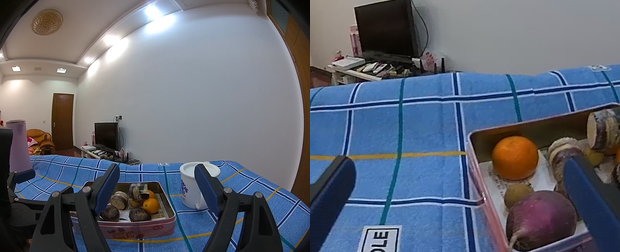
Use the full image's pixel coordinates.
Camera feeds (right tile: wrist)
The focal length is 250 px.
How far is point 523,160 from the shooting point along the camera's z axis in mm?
235

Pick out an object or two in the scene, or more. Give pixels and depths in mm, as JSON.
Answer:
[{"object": "purple radish", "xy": [541, 220], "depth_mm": 150}]

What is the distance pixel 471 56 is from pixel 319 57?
9.880 ft

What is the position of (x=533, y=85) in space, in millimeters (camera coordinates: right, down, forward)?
(96, -54, 333)

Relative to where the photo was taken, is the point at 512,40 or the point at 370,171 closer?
the point at 370,171

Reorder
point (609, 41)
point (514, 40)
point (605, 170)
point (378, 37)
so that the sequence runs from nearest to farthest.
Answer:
1. point (605, 170)
2. point (609, 41)
3. point (514, 40)
4. point (378, 37)

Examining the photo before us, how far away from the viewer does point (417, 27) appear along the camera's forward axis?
1720 millimetres

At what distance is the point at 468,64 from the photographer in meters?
1.59

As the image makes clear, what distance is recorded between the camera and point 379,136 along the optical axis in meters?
0.32

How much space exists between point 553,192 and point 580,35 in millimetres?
1144

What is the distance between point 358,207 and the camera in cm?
22.4

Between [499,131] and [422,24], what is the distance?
164.3 cm

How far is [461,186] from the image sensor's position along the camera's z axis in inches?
9.89

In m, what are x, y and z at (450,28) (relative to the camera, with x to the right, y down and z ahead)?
(-0.098, -0.641, 1.554)

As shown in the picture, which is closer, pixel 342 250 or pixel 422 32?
pixel 342 250

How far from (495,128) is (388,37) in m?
1.79

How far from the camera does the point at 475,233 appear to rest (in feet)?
0.65

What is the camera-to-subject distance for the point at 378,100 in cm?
33.9
